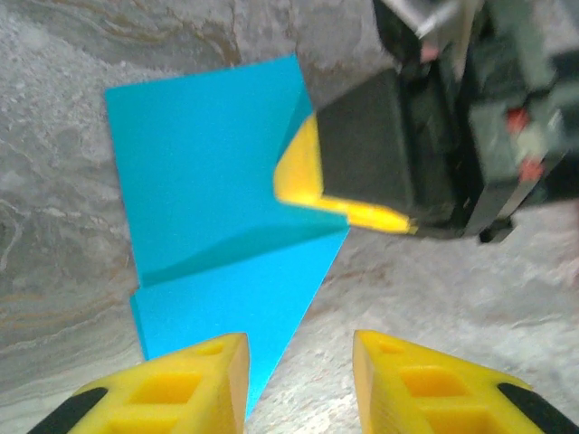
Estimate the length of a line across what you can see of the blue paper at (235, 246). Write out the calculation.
True size ≈ 15.7 cm
Endpoints: (204, 73), (262, 389)
Size in pixels = sqrt((262 - 204)^2 + (389 - 73)^2) = 321 px
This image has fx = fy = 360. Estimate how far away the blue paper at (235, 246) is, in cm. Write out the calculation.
Depth = focal length * true size / size in pixels = 360 * 15.7 / 321 = 17.6 cm
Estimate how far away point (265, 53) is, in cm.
22.0
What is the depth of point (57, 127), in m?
0.165
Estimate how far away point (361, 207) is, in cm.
13.8
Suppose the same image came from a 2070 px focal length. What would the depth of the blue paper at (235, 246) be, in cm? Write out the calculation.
Depth = focal length * true size / size in pixels = 2070 * 15.7 / 321 = 101.2 cm
